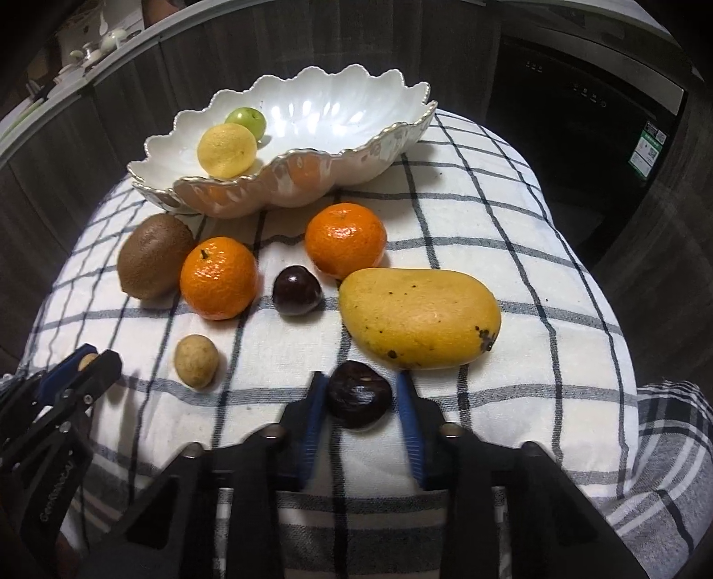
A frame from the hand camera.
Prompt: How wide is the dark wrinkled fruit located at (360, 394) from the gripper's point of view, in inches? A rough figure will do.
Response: 1

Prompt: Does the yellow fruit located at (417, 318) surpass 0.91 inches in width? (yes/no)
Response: yes

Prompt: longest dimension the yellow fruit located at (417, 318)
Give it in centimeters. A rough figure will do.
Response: 7

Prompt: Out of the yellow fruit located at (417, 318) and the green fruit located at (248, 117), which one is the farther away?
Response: green fruit

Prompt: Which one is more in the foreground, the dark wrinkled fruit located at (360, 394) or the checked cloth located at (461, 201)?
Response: dark wrinkled fruit

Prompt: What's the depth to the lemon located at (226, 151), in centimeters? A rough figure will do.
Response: 18

